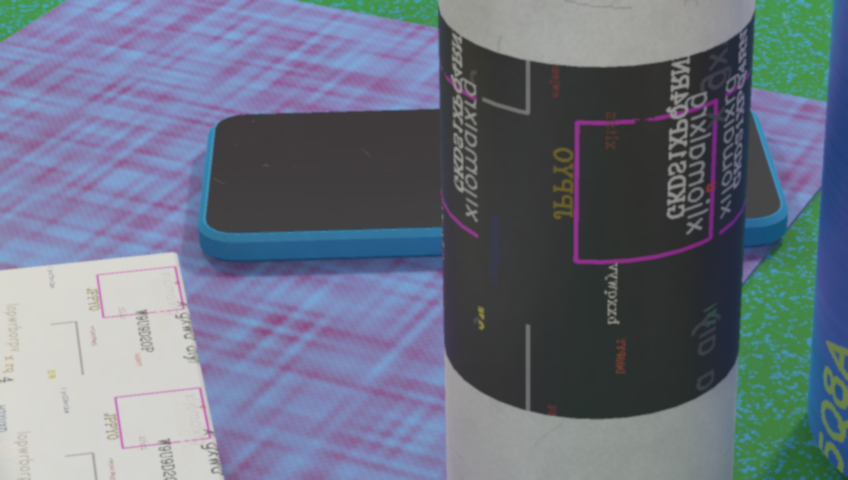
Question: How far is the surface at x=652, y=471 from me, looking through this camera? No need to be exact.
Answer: 496 mm

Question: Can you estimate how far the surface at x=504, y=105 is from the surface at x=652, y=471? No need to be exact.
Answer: 84 mm

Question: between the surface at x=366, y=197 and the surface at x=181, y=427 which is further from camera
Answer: the surface at x=366, y=197

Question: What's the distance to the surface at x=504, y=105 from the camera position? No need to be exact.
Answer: 463 mm

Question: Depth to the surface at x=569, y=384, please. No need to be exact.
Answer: 485 mm

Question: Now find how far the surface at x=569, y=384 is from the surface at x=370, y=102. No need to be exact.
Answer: 237 mm

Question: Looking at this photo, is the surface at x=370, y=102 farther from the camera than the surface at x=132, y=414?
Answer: yes

